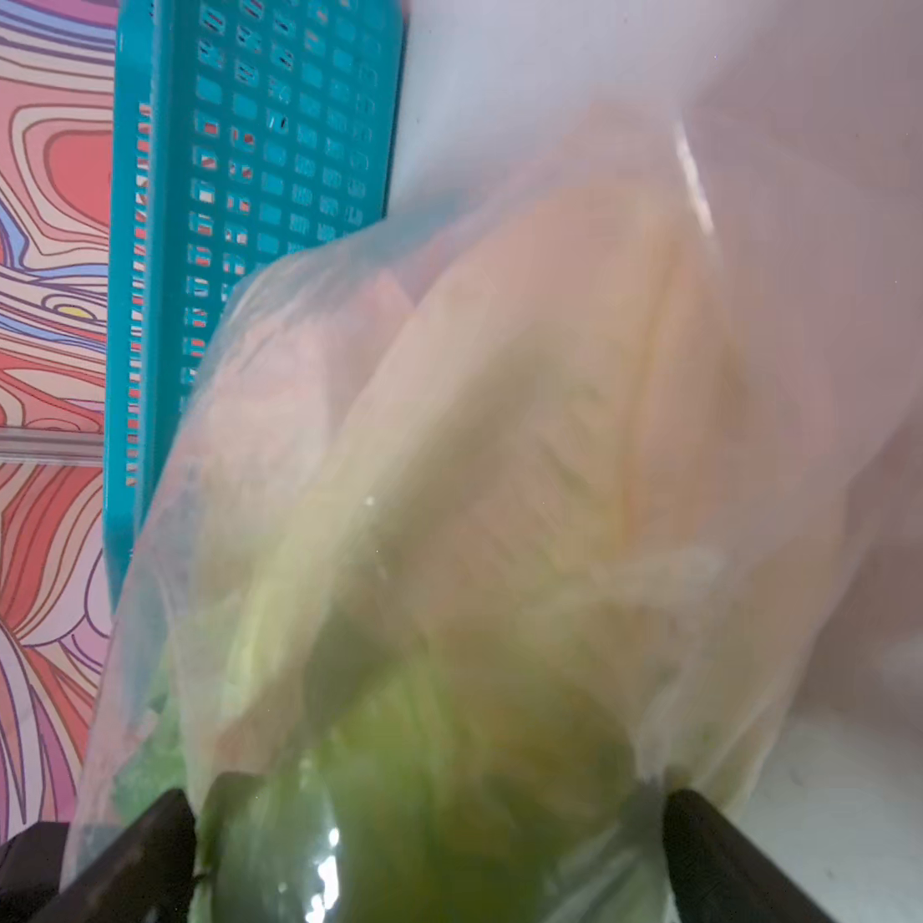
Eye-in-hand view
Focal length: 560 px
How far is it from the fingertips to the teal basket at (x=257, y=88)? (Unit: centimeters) The straight-line distance between the gripper tips and the teal basket is 25.5 cm.
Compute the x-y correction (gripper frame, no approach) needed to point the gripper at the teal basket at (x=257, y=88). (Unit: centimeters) The in-plane displacement from the gripper axis to the teal basket at (x=257, y=88) amounts to 7.1 cm left and 12.6 cm up.
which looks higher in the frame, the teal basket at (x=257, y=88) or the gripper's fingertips The teal basket at (x=257, y=88) is higher in the frame.
